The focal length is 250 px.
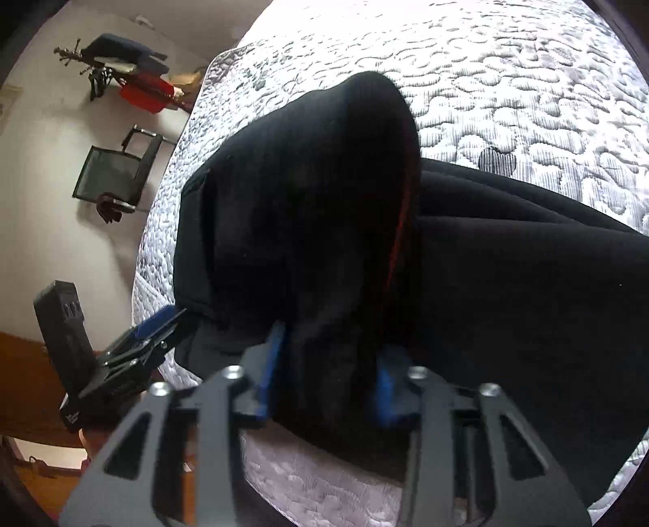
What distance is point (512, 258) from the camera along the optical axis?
87 millimetres

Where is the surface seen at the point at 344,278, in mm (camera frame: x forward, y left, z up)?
(100, -8, -5)

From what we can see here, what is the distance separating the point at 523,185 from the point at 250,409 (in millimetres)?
156

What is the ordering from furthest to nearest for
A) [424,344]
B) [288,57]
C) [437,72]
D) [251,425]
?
[288,57]
[437,72]
[424,344]
[251,425]

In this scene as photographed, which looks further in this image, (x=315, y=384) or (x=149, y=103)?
(x=149, y=103)

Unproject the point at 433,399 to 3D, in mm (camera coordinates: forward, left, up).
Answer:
(62, -32, -40)

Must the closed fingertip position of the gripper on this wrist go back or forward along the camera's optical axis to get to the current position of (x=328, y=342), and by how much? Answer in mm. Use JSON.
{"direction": "back", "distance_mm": 25}

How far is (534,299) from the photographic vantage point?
7.9 centimetres

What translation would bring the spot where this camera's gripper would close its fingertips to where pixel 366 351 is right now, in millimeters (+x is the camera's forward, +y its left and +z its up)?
(-29, -16, 1)

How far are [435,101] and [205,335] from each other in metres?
0.250

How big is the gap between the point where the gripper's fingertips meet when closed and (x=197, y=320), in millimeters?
114

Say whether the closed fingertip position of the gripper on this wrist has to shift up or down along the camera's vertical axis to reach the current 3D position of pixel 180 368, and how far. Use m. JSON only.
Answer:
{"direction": "down", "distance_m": 0.098}

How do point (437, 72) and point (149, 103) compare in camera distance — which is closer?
point (437, 72)

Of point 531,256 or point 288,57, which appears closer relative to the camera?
point 531,256

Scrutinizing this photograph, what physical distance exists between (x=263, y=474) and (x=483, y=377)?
20.3cm

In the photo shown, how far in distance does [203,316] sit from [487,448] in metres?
0.186

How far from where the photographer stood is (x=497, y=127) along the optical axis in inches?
4.45

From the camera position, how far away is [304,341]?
0.109 m

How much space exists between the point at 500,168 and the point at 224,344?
0.211 m

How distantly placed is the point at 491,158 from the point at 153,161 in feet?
5.736

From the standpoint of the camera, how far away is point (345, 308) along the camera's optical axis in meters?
0.099

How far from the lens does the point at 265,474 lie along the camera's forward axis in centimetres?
16.1

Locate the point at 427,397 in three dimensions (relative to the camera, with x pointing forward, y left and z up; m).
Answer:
(0.063, -0.031, -0.040)

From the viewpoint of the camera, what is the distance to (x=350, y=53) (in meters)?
0.207

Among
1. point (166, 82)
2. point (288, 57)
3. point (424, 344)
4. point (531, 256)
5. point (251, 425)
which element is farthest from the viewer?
point (166, 82)

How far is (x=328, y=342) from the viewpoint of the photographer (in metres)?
0.104

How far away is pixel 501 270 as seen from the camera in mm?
89
